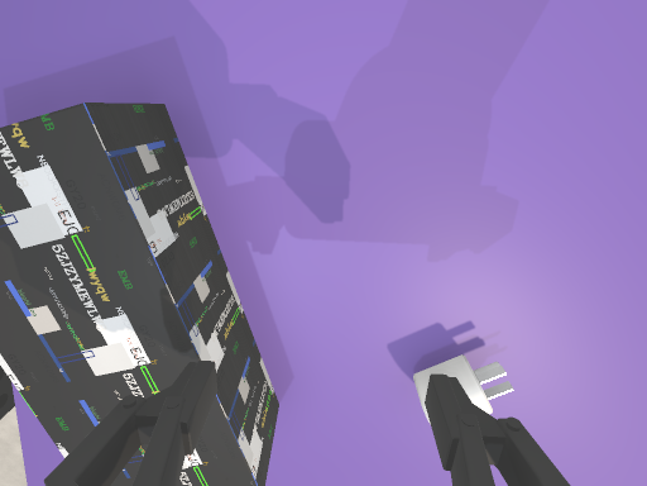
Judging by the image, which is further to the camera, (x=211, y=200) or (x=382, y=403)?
(x=382, y=403)

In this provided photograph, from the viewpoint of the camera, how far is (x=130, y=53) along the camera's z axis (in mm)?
175

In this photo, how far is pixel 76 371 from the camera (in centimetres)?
16.2

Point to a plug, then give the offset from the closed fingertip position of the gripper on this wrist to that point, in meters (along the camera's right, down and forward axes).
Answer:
(466, 380), offset (0.083, 0.022, 0.060)

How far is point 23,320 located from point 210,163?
108 millimetres

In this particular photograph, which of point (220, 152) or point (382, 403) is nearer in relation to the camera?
point (220, 152)

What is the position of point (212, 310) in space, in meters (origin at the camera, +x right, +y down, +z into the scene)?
(-0.056, 0.034, 0.182)

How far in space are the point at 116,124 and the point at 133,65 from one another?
5.8 centimetres

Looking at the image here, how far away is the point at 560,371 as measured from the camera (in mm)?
235

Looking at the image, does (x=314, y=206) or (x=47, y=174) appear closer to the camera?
(x=47, y=174)

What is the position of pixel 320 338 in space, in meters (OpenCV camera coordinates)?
(-0.002, 0.061, 0.230)

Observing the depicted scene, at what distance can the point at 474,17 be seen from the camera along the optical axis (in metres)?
0.166

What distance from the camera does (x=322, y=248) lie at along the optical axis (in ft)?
0.684

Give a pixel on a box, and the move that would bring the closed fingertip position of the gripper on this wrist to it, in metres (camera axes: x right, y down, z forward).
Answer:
[121,286], offset (-0.081, -0.039, -0.001)

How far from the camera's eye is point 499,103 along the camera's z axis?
179 millimetres

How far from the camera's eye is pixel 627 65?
0.172m

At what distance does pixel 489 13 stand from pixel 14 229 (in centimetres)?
22.0

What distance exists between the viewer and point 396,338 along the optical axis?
229 mm

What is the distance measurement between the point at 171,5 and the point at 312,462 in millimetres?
297
